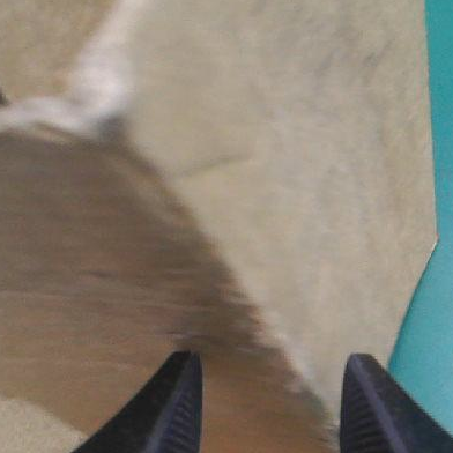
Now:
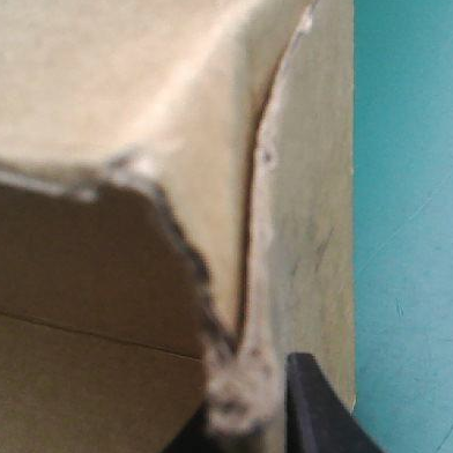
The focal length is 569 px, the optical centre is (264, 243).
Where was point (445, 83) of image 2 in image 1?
out of view
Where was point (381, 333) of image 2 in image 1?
out of view
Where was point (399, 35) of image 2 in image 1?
out of view
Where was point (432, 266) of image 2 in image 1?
out of view
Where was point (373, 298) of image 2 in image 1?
out of view
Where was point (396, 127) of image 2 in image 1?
out of view
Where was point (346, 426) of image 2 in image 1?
on the gripper
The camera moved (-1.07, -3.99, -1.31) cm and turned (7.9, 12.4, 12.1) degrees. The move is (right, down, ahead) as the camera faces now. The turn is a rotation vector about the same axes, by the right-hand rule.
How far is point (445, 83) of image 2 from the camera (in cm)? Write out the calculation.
Match in image 1: out of view, so can't triangulate
Estimated depth ≈ 32.7 cm
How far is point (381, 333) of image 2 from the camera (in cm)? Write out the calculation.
Match in image 1: out of view, so can't triangulate
Estimated depth ≈ 27.0 cm
